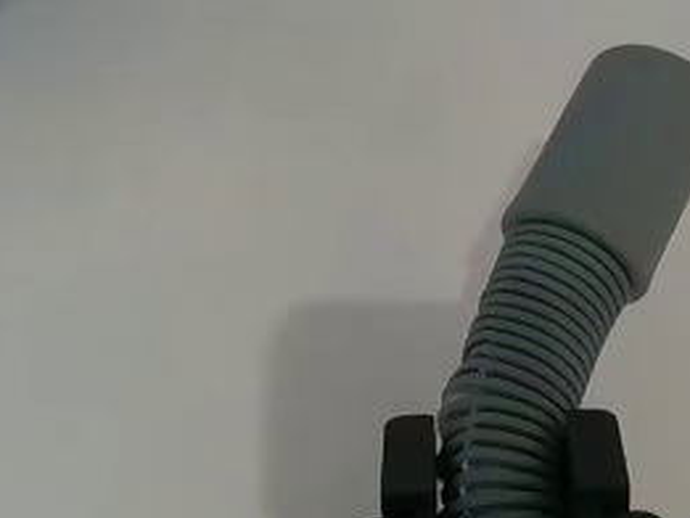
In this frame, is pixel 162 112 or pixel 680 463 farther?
pixel 162 112

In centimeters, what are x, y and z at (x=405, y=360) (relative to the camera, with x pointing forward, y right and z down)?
(20.8, 1.2, 2.1)

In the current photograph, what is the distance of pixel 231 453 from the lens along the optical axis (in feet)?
0.66

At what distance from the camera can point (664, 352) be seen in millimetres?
203

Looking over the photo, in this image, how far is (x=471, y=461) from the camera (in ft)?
0.52

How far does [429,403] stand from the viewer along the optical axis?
7.98 inches

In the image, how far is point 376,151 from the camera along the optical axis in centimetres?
23.9

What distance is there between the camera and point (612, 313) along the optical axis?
0.560 ft

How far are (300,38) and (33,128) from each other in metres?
0.07

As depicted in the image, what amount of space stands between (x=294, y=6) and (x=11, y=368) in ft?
0.37

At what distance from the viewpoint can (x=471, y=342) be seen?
6.67 inches

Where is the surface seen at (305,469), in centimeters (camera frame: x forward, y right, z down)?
(19.7, -0.7, 4.0)

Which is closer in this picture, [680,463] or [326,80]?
[680,463]

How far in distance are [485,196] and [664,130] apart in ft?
0.20

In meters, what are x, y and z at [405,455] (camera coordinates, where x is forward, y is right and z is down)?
(0.160, 0.009, 0.031)

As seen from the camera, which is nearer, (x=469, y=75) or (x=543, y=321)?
(x=543, y=321)

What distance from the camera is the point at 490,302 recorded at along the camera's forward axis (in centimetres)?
17.1

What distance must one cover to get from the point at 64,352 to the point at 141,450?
2.9 cm

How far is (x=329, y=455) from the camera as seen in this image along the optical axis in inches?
7.81

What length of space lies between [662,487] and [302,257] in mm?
89
